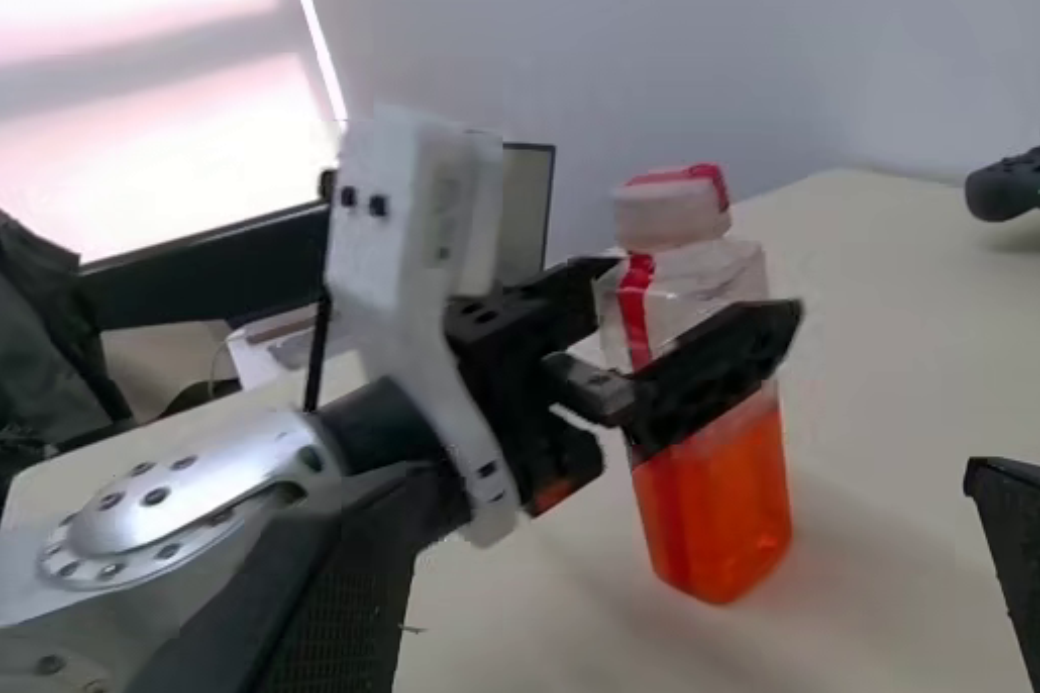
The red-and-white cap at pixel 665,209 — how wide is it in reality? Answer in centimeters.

3.8 centimeters

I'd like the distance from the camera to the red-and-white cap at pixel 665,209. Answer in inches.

10.3 inches

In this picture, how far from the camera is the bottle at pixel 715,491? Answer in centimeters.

28.9 centimeters

